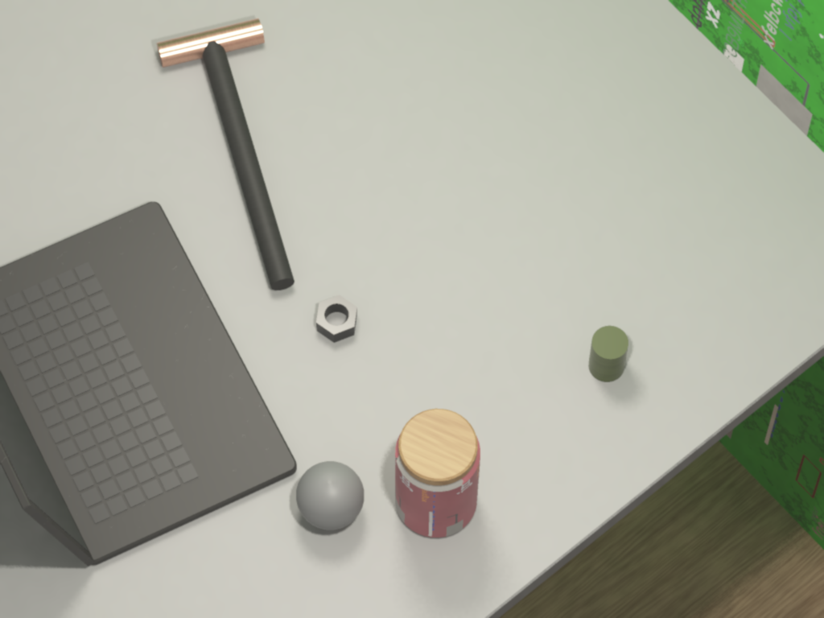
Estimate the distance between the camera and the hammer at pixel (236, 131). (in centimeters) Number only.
323
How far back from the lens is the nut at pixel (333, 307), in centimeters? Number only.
316
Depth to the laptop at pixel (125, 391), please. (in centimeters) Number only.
312
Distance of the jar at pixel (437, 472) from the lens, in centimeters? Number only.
294
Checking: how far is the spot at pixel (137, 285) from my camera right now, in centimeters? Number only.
317
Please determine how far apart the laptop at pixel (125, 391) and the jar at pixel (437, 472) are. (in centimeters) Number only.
36
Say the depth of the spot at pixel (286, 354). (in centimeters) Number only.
315
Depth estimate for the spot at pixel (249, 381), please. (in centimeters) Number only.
312
